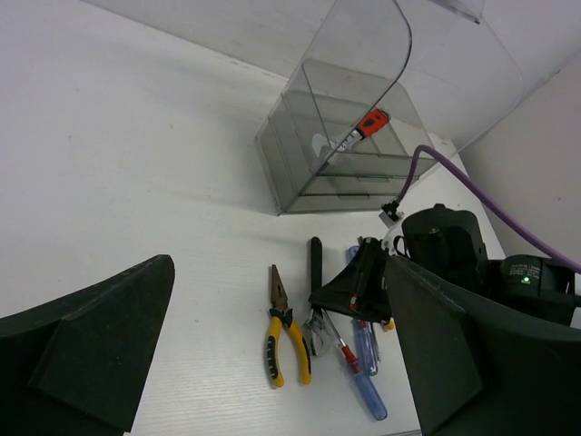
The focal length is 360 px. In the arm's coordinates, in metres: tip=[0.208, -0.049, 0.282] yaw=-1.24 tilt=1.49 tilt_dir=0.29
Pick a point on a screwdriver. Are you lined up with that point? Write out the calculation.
Screwdriver: at (364, 383)
Going straight down, the gripper lands at: (157, 379)
Error right in the image ≈ 0.265 m
Error up in the image ≈ 0.016 m
Image right, in the arm's axes = (cos(yaw), sin(yaw)) = (cos(-1.24), sin(-1.24)) = (0.325, -0.946)
Image up, in the arm's axes = (-sin(yaw), cos(yaw)) = (0.946, 0.325)
Move = error right × image right + error up × image up = 0.265 × (0.325, -0.946) + 0.016 × (0.946, 0.325) = (0.101, -0.245) m
Goal = tip + move = (0.208, -0.049) + (0.101, -0.245) = (0.309, -0.294) m
Distance to move = √(0.101² + (-0.245)²) = 0.265 m
Lined up (within 0.02 m)? 0.265 ≥ 0.02, so no
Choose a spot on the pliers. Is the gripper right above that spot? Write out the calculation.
Pliers: at (281, 315)
Going straight down, the gripper lands at: (157, 379)
Error right in the image ≈ 0.140 m
Error up in the image ≈ 0.089 m
Image right, in the arm's axes = (cos(yaw), sin(yaw)) = (cos(-1.24), sin(-1.24)) = (0.325, -0.946)
Image up, in the arm's axes = (-sin(yaw), cos(yaw)) = (0.946, 0.325)
Move = error right × image right + error up × image up = 0.140 × (0.325, -0.946) + 0.089 × (0.946, 0.325) = (0.130, -0.104) m
Goal = tip + move = (0.208, -0.049) + (0.130, -0.104) = (0.338, -0.153) m
Distance to move = √(0.130² + (-0.104)²) = 0.166 m
Lined up (within 0.02 m)? 0.166 ≥ 0.02, so no
